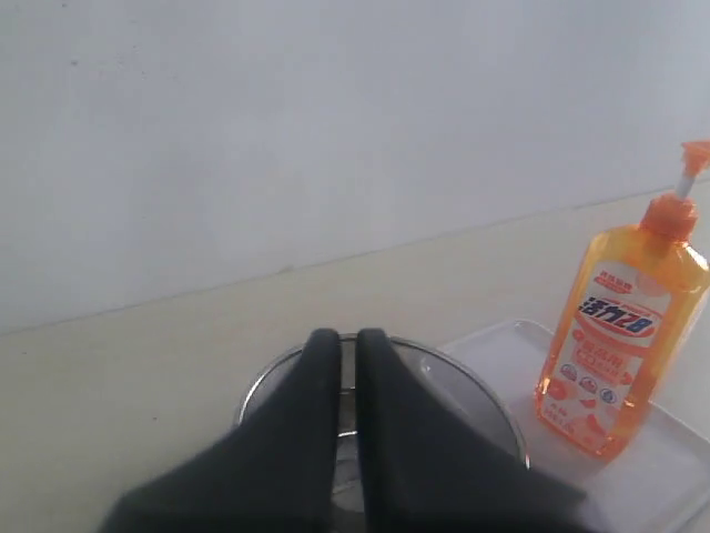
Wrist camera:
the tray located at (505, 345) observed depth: 64.5 centimeters
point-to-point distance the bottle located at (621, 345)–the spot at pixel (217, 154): 44.6 centimeters
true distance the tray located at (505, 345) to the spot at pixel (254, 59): 42.8 centimeters
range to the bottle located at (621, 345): 45.7 centimeters
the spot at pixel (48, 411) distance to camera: 50.4 centimeters
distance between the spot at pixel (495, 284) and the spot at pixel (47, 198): 55.8 centimeters
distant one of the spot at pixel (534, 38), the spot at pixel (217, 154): The spot at pixel (534, 38)
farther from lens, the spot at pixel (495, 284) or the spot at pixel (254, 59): The spot at pixel (495, 284)
